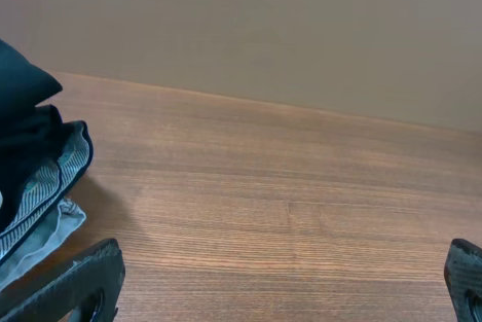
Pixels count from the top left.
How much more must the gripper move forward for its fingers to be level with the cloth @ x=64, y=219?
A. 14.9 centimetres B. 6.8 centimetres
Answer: A
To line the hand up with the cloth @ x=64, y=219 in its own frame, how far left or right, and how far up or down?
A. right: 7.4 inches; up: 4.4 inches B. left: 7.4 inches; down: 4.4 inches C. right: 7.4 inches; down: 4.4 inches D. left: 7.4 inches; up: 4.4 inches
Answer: B
